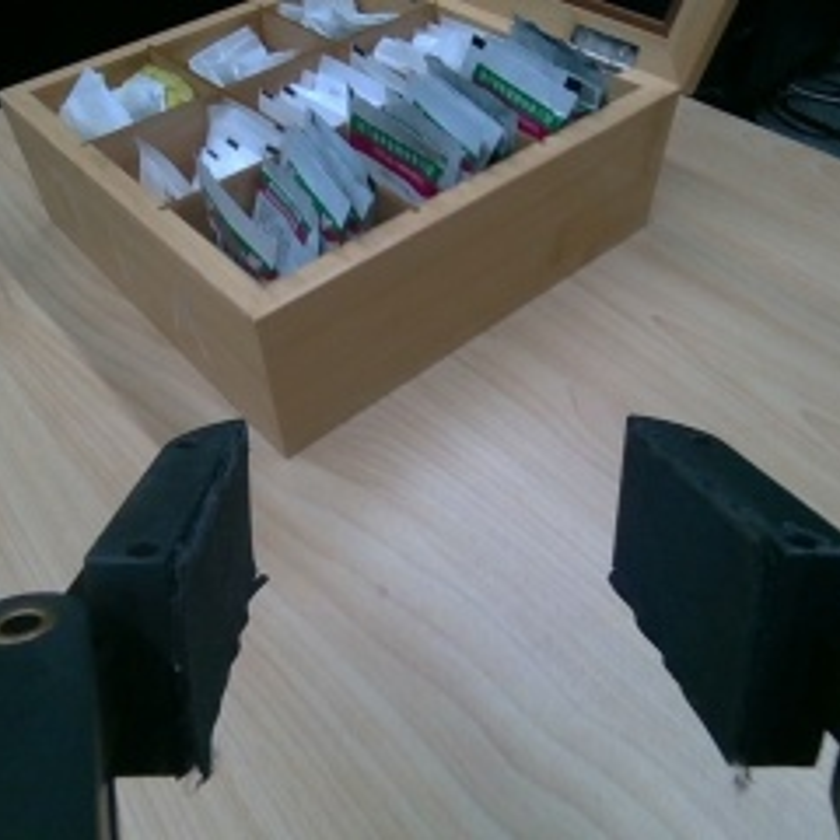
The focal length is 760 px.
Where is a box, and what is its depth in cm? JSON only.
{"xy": [306, 341], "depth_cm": 27.1}
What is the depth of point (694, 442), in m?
0.09
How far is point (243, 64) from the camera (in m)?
0.40
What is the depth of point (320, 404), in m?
0.30
